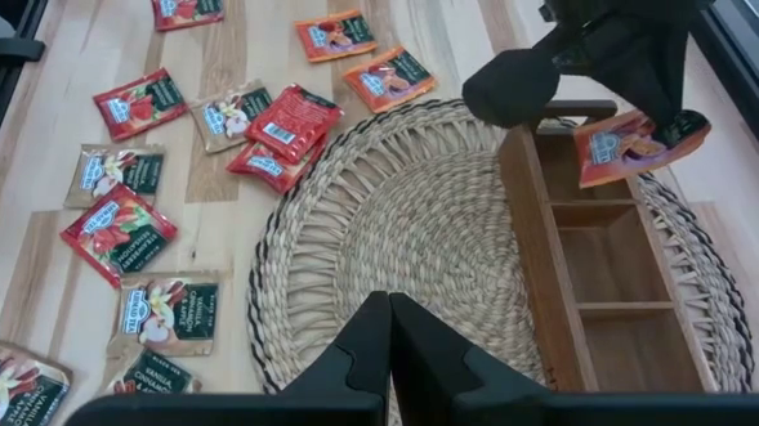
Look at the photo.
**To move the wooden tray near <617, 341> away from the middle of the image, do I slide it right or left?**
right

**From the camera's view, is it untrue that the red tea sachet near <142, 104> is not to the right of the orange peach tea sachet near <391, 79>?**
no

